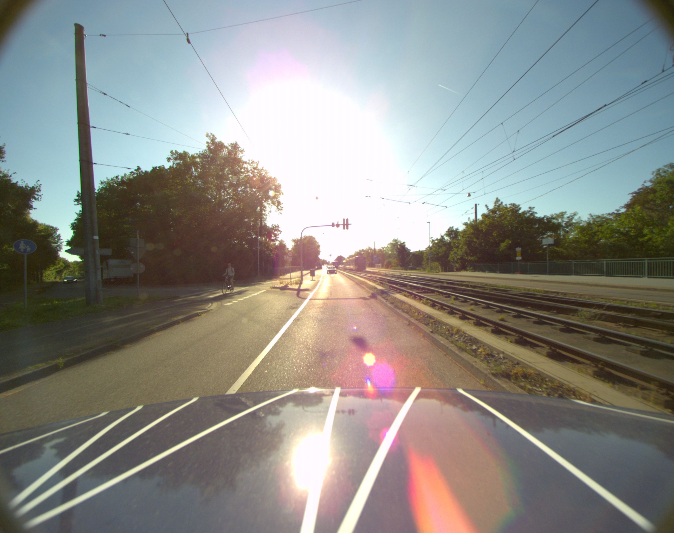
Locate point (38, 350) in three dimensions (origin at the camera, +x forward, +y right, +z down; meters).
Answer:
(4.93, -6.23, 1.70)

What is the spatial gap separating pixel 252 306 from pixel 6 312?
1139cm

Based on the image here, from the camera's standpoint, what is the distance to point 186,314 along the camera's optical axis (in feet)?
27.4

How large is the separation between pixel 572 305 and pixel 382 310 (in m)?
5.98

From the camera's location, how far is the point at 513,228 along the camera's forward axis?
1168 inches

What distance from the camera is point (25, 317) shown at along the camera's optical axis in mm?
9022

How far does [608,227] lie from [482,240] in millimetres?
12931

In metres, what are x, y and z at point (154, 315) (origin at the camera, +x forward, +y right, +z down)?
(8.40, -6.52, 1.64)

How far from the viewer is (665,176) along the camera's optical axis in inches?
1037

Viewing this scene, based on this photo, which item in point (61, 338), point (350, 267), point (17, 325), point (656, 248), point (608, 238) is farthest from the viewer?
point (350, 267)

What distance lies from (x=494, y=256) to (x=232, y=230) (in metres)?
36.0

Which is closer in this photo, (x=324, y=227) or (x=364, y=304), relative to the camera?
(x=364, y=304)

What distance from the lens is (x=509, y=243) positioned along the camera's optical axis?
2747cm

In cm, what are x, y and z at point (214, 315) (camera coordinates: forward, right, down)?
(864, -454, 167)

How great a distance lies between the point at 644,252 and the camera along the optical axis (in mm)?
22878

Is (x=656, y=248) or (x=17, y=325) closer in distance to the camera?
(x=17, y=325)

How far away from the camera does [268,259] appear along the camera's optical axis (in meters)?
39.5

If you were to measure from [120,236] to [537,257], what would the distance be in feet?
183

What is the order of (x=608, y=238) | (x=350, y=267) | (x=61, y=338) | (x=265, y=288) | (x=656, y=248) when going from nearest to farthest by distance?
(x=61, y=338) → (x=265, y=288) → (x=656, y=248) → (x=608, y=238) → (x=350, y=267)

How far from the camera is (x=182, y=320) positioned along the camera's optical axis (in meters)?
7.27

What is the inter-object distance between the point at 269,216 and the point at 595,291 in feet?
120

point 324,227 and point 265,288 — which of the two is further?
point 324,227

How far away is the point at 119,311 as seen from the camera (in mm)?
9670
